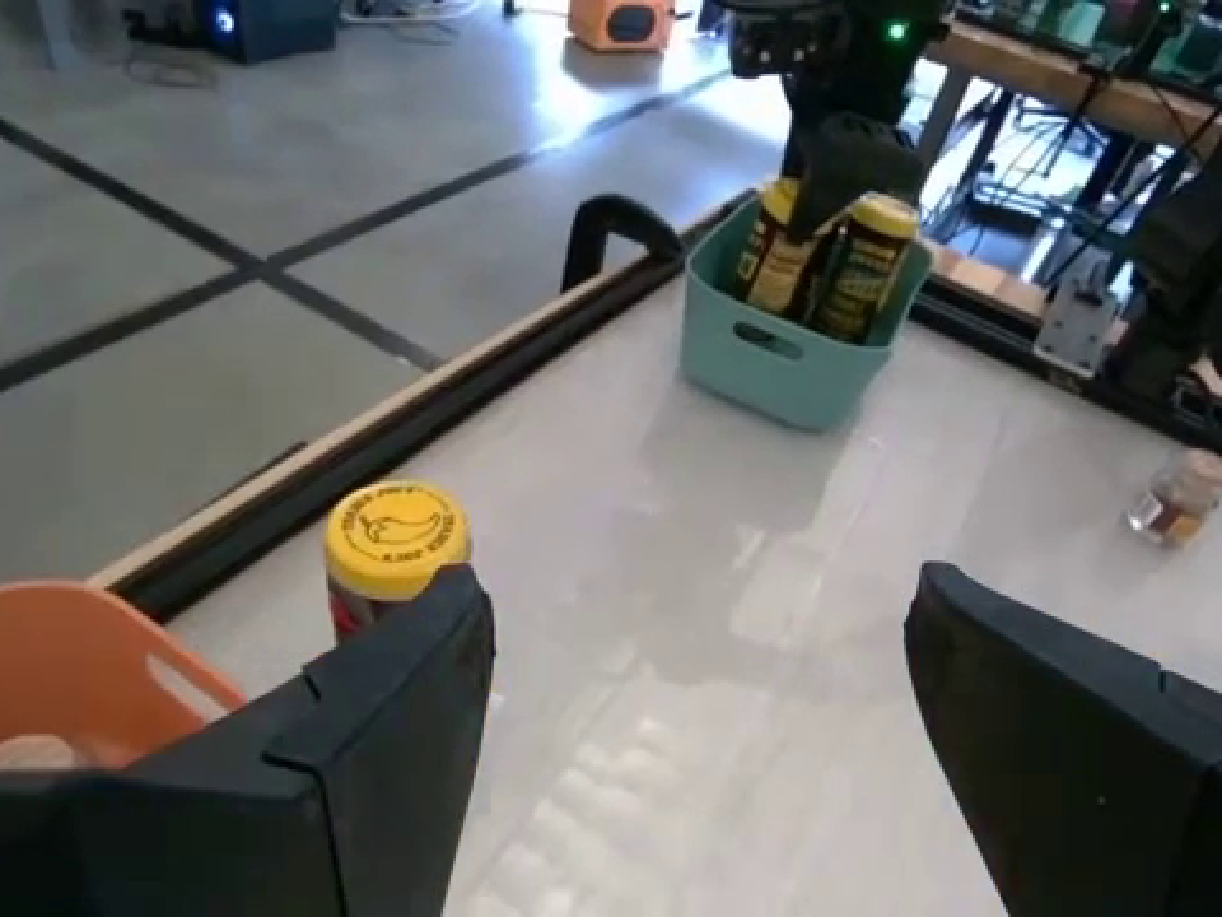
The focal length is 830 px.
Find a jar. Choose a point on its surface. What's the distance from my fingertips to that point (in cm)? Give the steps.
Where the fingertips would meet: pixel (697, 610), depth ≈ 11.0 cm
Jar: pixel (395, 526), depth ≈ 29.0 cm
Forward = object depth - fingertip depth = 29.0 - 11.0 = 18.0 cm
Right of the fingertips ≈ -8.9 cm
Down from the fingertips ≈ 0.2 cm
Straight-line distance = √(forward² + right² + down²) = √(18.0² + (-8.9)² + 0.2²) = 20.1 cm
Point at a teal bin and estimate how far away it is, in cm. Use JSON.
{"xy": [757, 357], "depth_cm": 52.5}
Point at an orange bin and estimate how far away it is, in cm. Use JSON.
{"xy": [39, 661], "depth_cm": 28.6}
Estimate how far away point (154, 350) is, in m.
1.77
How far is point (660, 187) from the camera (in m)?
2.81
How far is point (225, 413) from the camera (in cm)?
166.4
